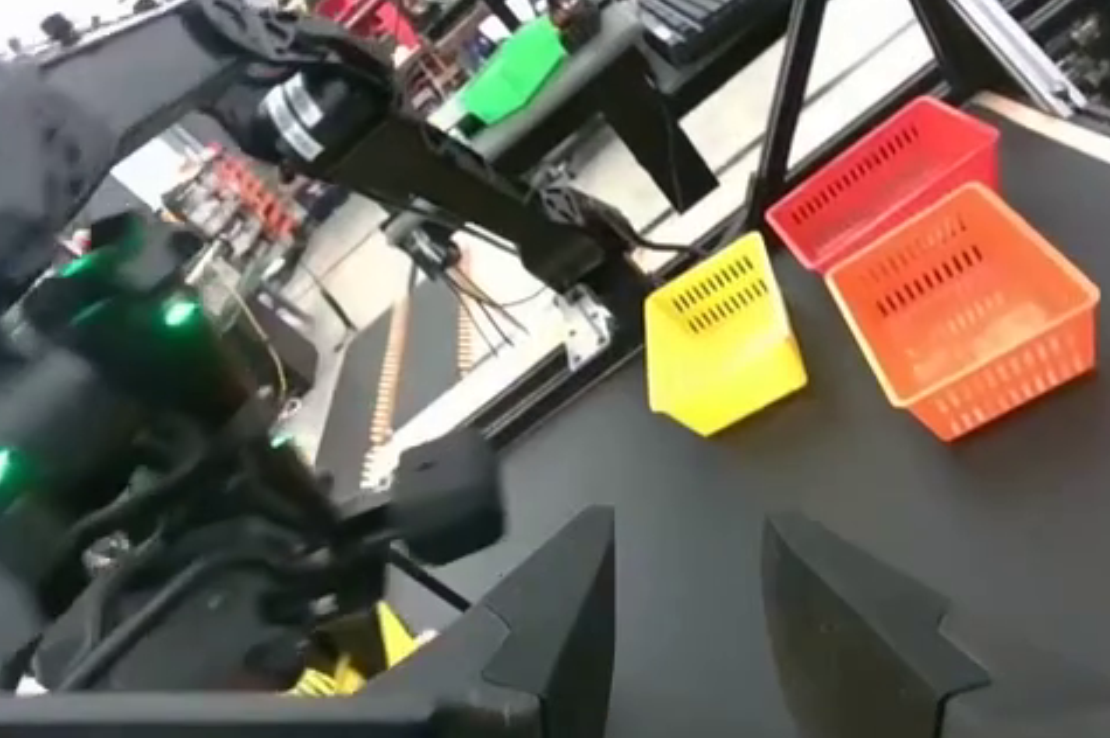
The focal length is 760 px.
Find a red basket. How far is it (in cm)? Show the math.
Position in the image: (928, 152)
Edge pixels: (775, 230), (992, 126)
Span in the image = sqrt((992 - 775)^2 + (230 - 126)^2) = 241 px
True span ≈ 17.4 cm
Depth = focal length * true span / span in the image = 760 * 17.4 / 241 = 54.9 cm
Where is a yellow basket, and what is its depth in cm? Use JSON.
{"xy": [704, 391], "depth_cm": 54.3}
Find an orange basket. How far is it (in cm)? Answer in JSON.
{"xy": [966, 297], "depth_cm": 49.6}
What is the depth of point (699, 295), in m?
0.64
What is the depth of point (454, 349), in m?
3.14
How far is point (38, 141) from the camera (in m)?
0.25
